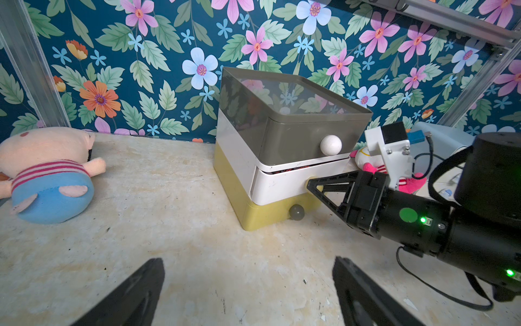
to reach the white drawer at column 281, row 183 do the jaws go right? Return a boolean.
True
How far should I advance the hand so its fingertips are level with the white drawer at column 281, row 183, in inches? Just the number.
6.9
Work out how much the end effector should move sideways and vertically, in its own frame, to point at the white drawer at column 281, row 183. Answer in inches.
1.8 right, 2.5 down
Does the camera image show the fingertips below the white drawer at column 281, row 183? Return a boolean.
True
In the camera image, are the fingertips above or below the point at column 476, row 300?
Above
